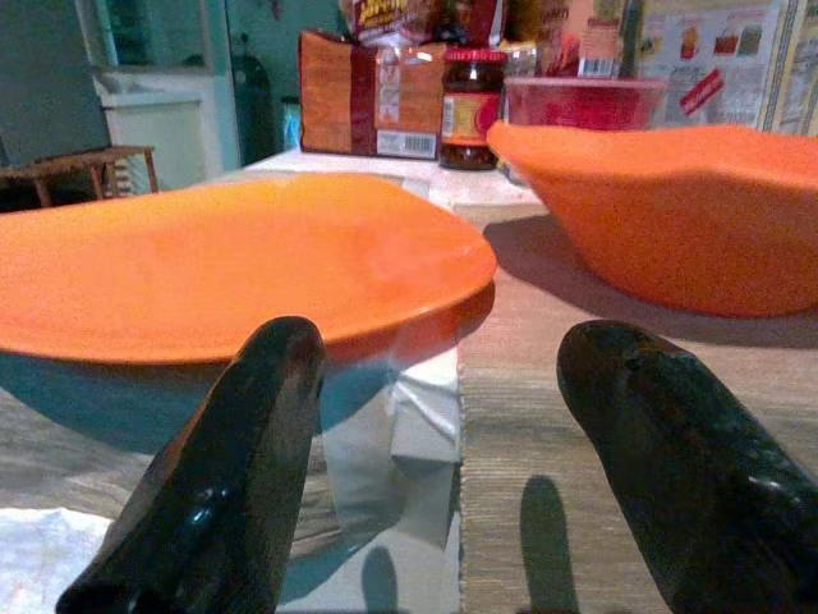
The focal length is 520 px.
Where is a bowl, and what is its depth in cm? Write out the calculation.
Position in the image: (538, 101)
Edge pixels: (506, 102), (655, 105)
Size in pixels = sqrt((655 - 506)^2 + (105 - 102)^2) = 149 px
True size ≈ 11.6 cm
Depth = focal length * true size / size in pixels = 520 * 11.6 / 149 = 40.5 cm
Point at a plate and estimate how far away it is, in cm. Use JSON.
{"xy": [237, 259], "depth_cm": 24.0}
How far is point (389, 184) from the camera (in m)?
0.327
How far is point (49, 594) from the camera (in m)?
0.224
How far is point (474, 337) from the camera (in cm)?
18.2
